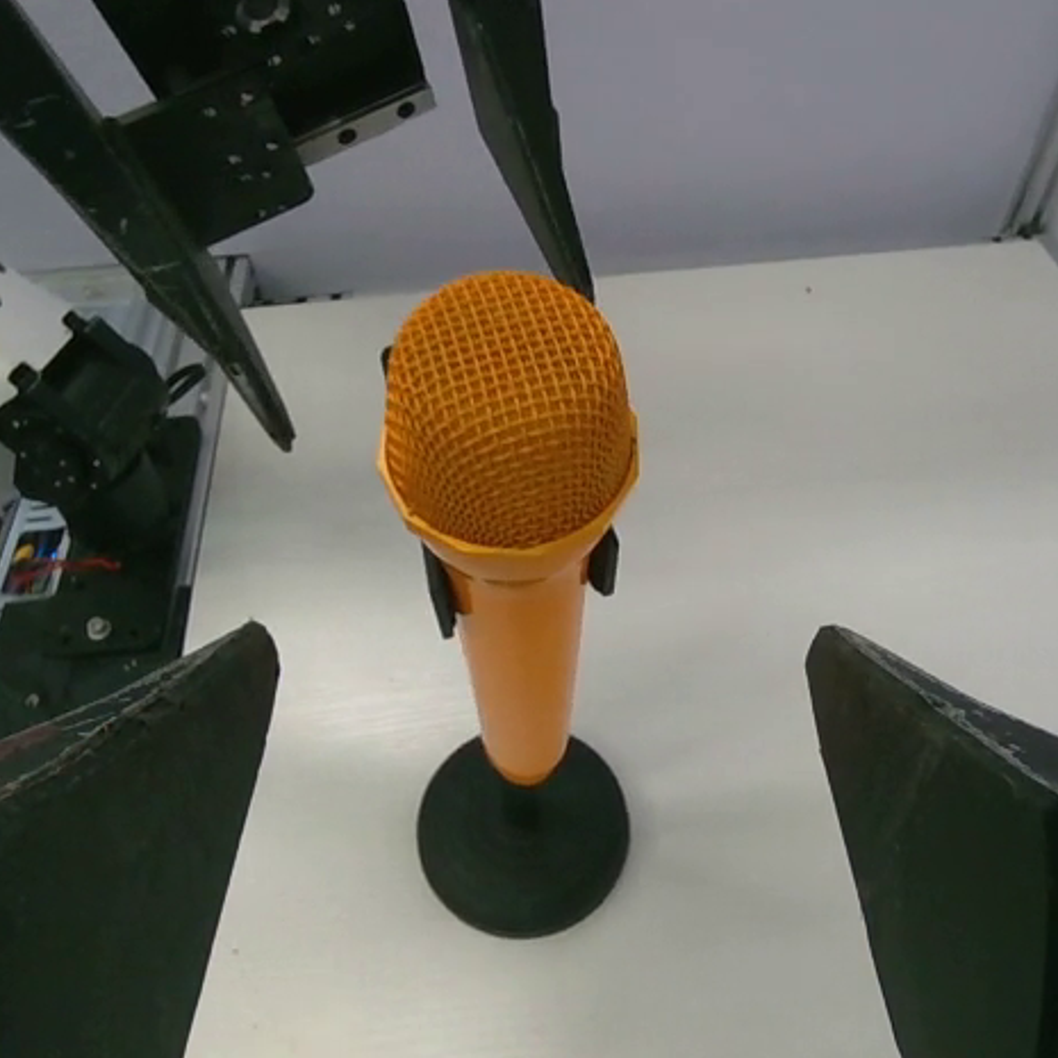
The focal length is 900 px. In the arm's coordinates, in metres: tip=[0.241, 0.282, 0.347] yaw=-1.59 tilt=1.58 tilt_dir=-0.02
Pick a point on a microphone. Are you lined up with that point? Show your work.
Microphone: pixel (508, 447)
Going straight down, the gripper lands at: (540, 1045)
Offset right in the picture ≈ -0.006 m
Offset up in the picture ≈ 0.022 m
Picture right, in the arm's axes = (cos(yaw), sin(yaw)) = (cos(-1.59), sin(-1.59)) = (-0.019, -1.000)
Picture up, in the arm's axes = (-sin(yaw), cos(yaw)) = (1.000, -0.019)
Move = offset right · picture right + offset up · picture up = -0.006 · (-0.019, -1.000) + 0.022 · (1.000, -0.019) = (0.022, 0.006) m
New position = tip + move = (0.241, 0.282) + (0.022, 0.006) = (0.263, 0.288) m
Distance to move = √(0.022² + 0.006²) = 0.023 m
Lined up (within 0.02 m)? 0.023 ≥ 0.02, so no
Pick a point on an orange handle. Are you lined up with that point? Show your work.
Orange handle: pixel (517, 624)
Going straight down, the gripper lands at: (540, 1045)
Offset right in the picture ≈ -0.007 m
Offset up in the picture ≈ 0.034 m
Picture right, in the arm's axes = (cos(yaw), sin(yaw)) = (cos(-1.59), sin(-1.59)) = (-0.019, -1.000)
Picture up, in the arm's axes = (-sin(yaw), cos(yaw)) = (1.000, -0.019)
Move = offset right · picture right + offset up · picture up = -0.007 · (-0.019, -1.000) + 0.034 · (1.000, -0.019) = (0.034, 0.006) m
New position = tip + move = (0.241, 0.282) + (0.034, 0.006) = (0.275, 0.288) m
Distance to move = √(0.034² + 0.006²) = 0.035 m
Lined up (within 0.02 m)? 0.035 ≥ 0.02, so no
